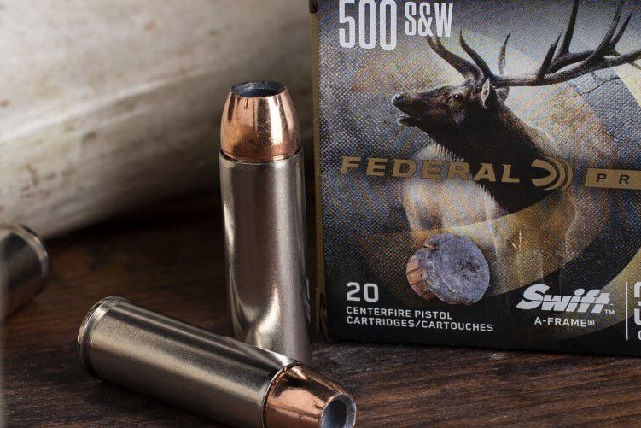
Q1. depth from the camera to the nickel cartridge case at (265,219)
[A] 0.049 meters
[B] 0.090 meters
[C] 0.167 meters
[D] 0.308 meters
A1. [D] 0.308 meters

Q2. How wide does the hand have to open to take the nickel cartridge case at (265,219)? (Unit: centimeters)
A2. 1.3 centimeters.

